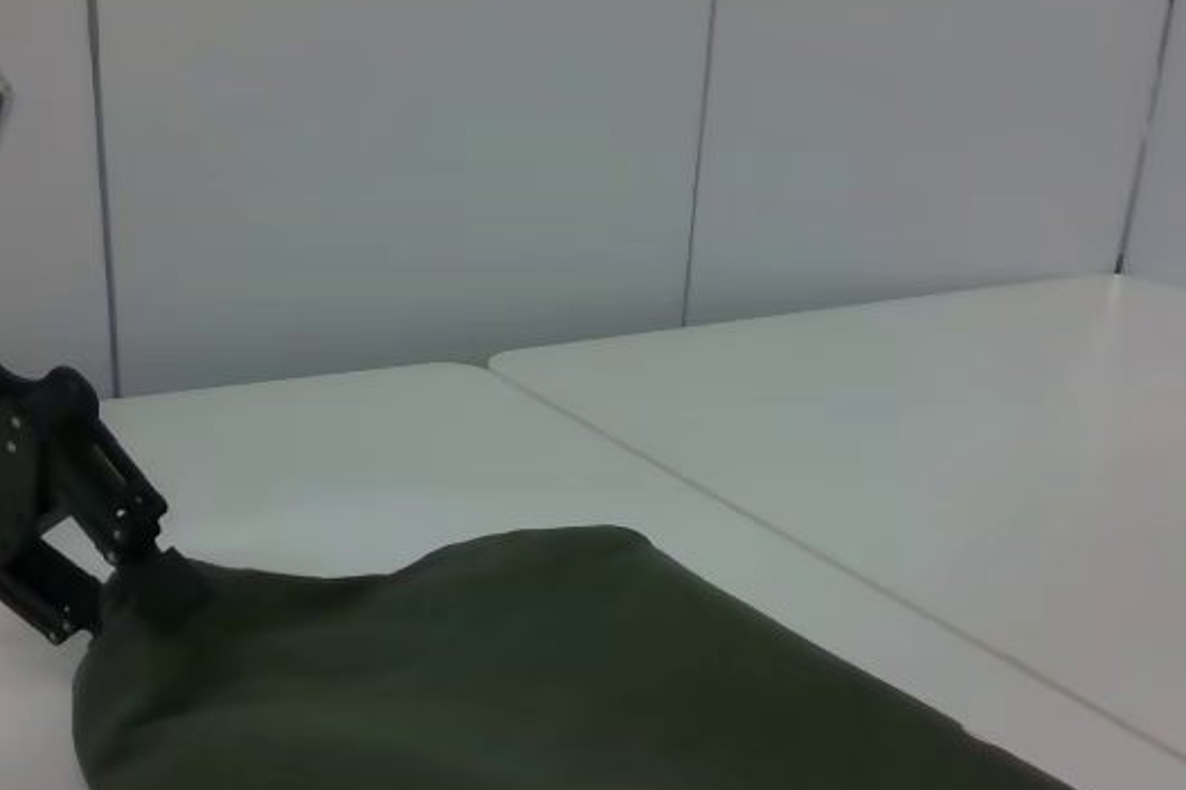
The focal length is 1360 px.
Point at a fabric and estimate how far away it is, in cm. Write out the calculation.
Location: (527, 737)
Endpoints: (77, 737), (968, 737)
Span in the image = 968 − 77 = 891 px
Real span ≈ 28.6 cm
Depth = focal length × real span ÷ span in the image = 1360 × 28.6 ÷ 891 = 43.7 cm
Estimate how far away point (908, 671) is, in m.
0.490
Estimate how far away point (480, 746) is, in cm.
43.3
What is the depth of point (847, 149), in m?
0.956
